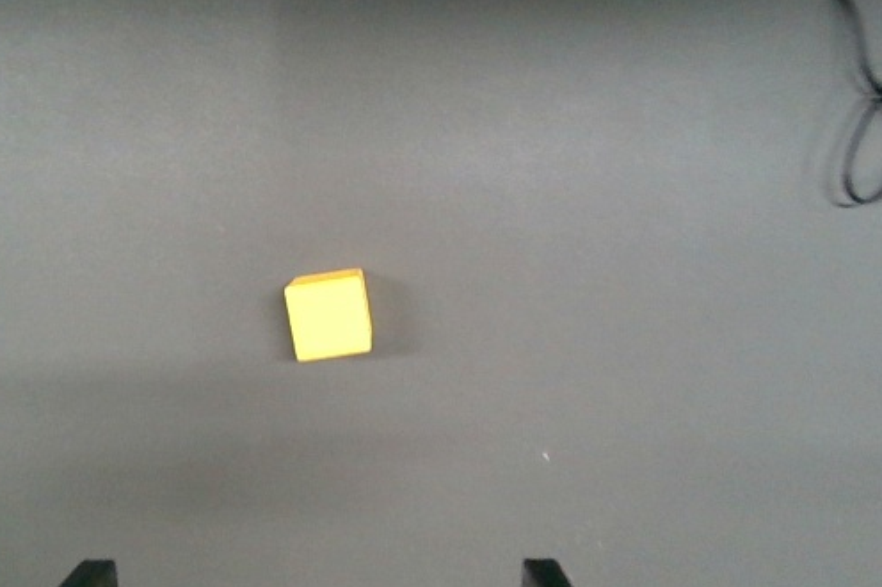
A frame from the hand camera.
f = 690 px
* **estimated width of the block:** 5.2 cm
